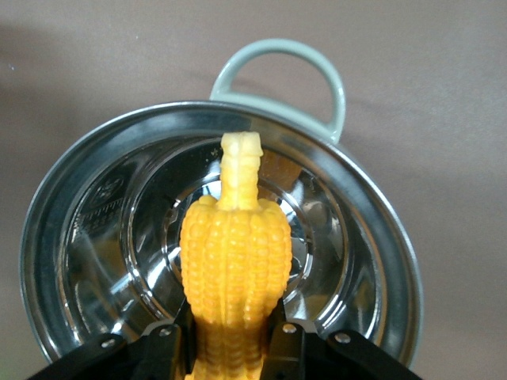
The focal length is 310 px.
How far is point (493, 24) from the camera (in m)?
0.236
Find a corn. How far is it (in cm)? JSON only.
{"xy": [234, 257], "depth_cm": 12.0}
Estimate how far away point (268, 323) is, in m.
0.128
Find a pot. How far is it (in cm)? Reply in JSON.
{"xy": [379, 237], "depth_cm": 15.9}
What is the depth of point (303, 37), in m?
0.256
